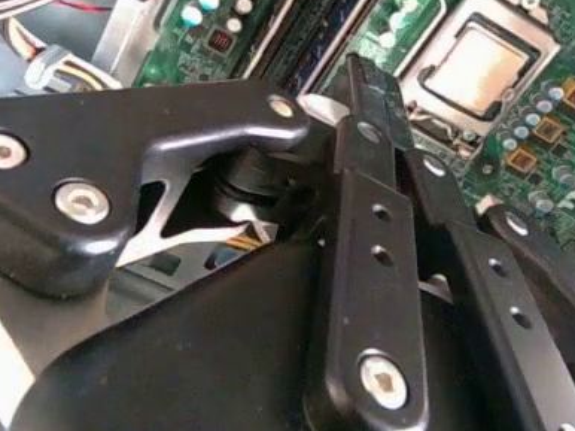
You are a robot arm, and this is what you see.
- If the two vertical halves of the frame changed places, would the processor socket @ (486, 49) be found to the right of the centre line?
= no
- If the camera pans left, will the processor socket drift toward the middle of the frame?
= no
